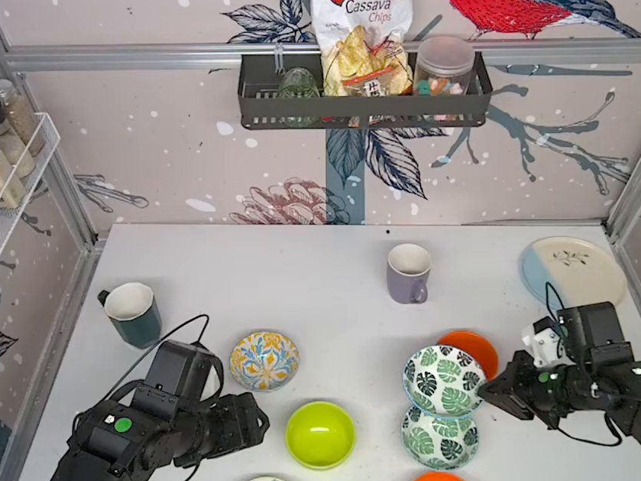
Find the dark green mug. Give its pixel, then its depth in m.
(131, 307), 1.024 m
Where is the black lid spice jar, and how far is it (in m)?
(11, 122), 0.847 m
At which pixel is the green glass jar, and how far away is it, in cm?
(298, 84), 95.0 cm
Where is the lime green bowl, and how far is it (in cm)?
(320, 437), 90.0 cm
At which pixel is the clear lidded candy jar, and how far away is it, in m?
(445, 63), 0.830 m
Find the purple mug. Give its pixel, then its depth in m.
(409, 264), 1.096 m
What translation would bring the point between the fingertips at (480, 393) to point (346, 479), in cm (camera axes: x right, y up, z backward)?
-19.3, -15.0, -6.8
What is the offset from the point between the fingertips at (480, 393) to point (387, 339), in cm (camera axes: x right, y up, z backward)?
-10.8, 5.3, -23.6
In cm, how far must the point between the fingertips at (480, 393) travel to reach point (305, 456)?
29.0
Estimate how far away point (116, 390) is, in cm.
58.8
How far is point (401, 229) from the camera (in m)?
1.24
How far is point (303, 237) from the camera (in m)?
1.25
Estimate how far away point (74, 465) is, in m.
0.50
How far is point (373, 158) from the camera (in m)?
1.17
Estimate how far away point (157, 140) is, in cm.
110.1
